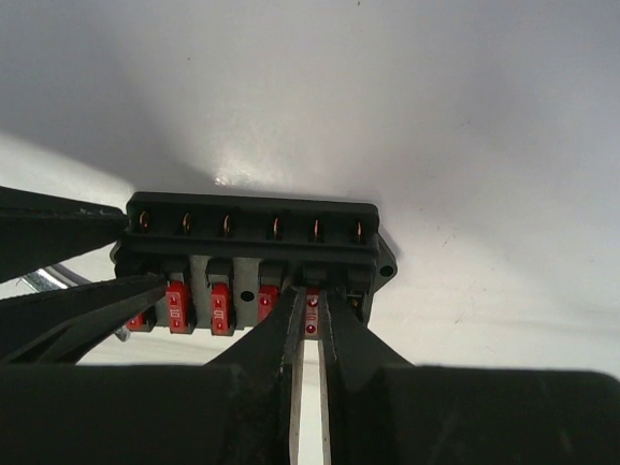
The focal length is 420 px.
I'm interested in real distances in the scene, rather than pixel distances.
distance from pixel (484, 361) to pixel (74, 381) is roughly 21 cm
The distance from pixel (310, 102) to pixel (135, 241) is 8 cm.
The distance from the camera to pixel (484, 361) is 21 cm.
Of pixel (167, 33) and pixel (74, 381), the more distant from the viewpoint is pixel (167, 33).
